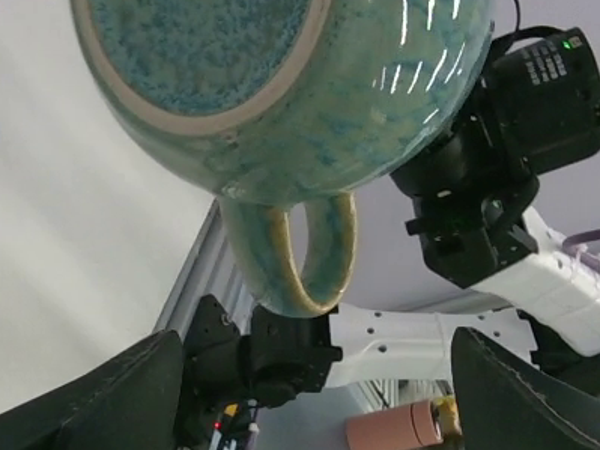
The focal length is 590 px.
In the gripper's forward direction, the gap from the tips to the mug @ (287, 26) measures 1.3in.
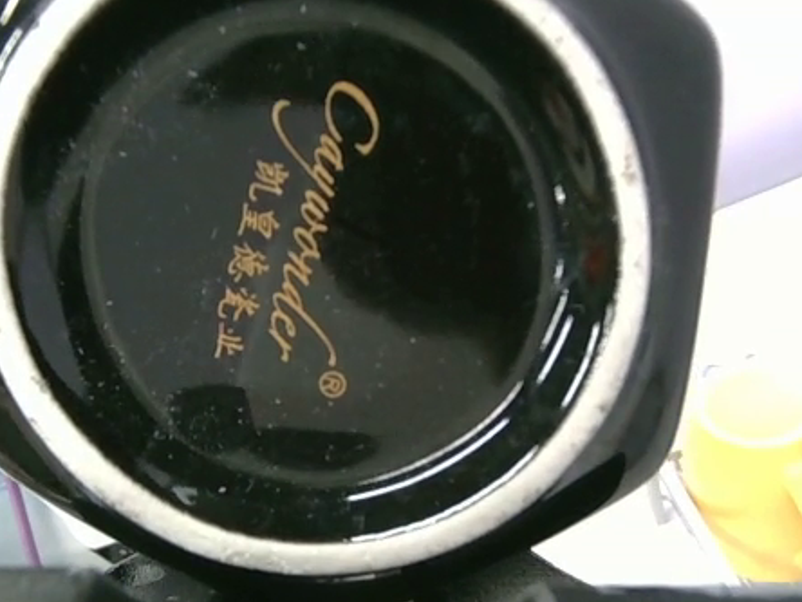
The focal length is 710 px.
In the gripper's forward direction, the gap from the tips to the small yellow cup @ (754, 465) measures 3.4in.
